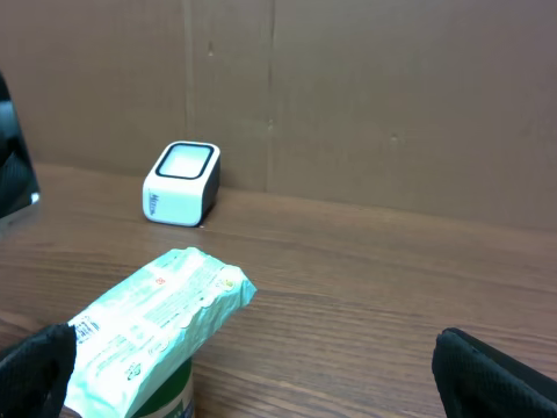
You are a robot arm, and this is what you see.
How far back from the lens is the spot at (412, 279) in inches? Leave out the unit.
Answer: 17.5
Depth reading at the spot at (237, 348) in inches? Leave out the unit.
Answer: 13.0
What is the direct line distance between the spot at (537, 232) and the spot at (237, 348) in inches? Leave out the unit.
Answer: 19.1
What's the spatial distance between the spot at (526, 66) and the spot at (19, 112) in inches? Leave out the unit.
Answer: 34.1
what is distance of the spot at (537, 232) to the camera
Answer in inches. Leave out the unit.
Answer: 22.4
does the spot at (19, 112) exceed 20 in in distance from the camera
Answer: Yes
